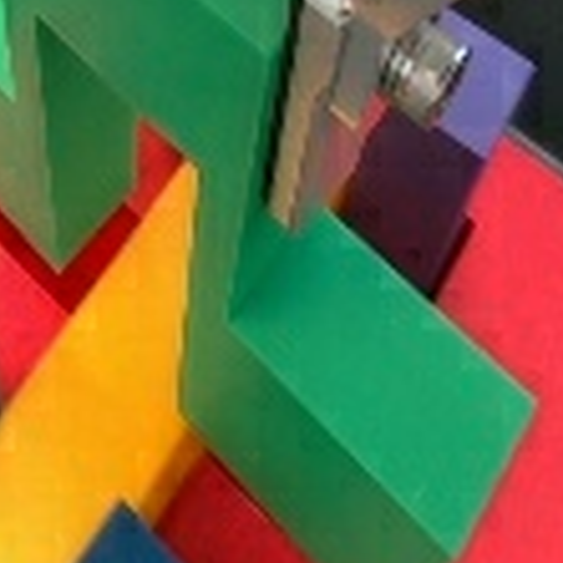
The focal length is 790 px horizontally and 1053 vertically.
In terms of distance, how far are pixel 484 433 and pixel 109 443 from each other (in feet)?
0.276

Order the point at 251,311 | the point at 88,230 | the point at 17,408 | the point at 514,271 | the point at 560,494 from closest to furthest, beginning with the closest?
the point at 251,311 → the point at 17,408 → the point at 88,230 → the point at 560,494 → the point at 514,271

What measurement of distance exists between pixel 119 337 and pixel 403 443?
0.078 metres

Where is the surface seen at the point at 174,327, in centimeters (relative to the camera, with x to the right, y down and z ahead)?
(-2.8, 0.9, 20.4)

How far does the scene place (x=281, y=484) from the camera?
180mm

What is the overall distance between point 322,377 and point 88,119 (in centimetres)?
7.2

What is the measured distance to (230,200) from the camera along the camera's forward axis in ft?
0.446

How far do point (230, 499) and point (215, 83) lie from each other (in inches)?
4.62

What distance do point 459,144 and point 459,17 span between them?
3.2 cm

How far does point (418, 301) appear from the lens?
16.9cm

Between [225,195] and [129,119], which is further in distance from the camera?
[129,119]

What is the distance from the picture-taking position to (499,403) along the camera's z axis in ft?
0.530

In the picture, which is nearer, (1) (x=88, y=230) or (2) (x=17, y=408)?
(2) (x=17, y=408)

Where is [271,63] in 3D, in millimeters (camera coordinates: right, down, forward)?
(-2, -23, 113)

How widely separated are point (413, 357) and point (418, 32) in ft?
0.209

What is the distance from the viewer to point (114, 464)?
0.188 meters

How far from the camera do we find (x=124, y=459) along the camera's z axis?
188 millimetres

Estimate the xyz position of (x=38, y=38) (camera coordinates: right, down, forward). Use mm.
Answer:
(-49, -37, 153)

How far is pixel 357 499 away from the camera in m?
0.161

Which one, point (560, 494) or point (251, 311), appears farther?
point (560, 494)

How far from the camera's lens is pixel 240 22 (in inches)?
4.48

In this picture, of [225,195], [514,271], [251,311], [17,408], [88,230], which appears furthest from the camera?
[514,271]

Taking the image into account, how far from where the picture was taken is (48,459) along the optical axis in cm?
18.5
